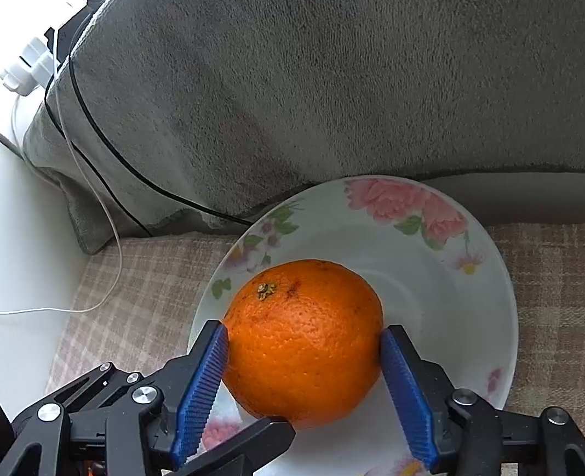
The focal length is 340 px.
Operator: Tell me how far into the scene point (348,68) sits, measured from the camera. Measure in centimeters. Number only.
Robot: 12.6
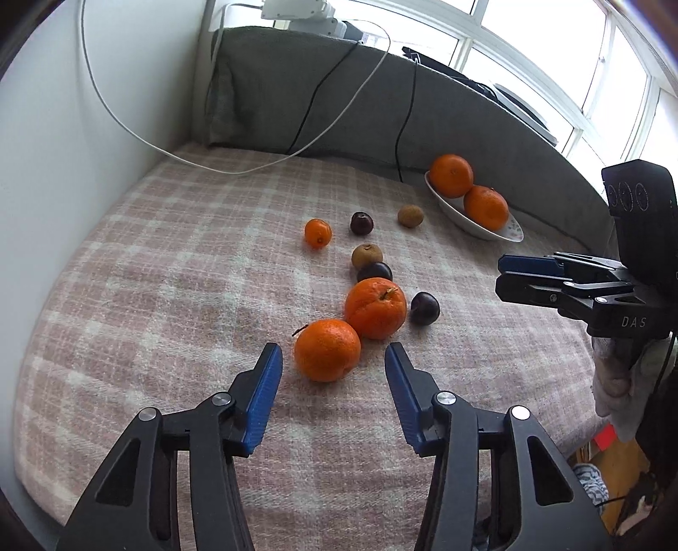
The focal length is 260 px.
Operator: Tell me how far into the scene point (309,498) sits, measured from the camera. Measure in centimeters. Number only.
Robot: 9.5
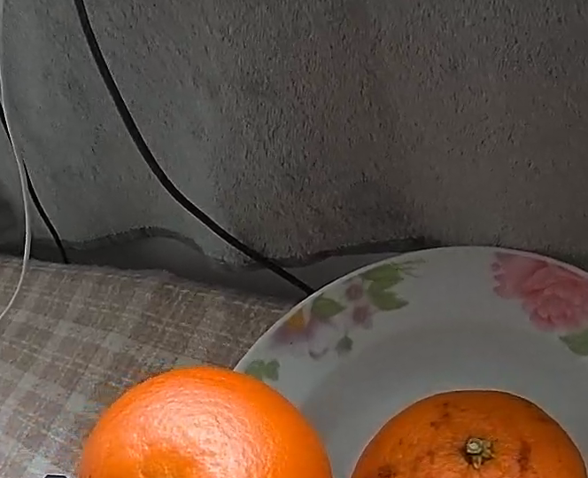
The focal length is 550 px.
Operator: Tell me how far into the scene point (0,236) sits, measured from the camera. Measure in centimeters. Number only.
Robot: 38.1
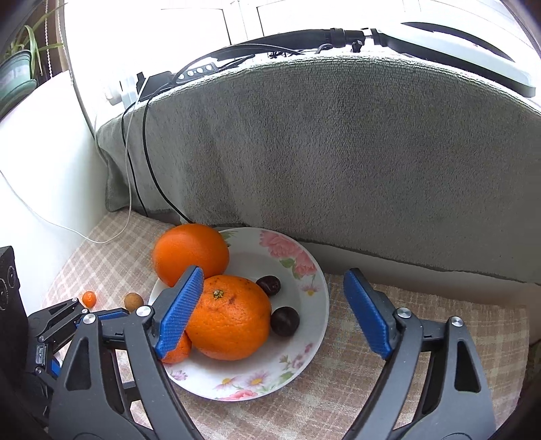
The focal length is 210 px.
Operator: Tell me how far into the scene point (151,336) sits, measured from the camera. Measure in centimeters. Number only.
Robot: 5.8
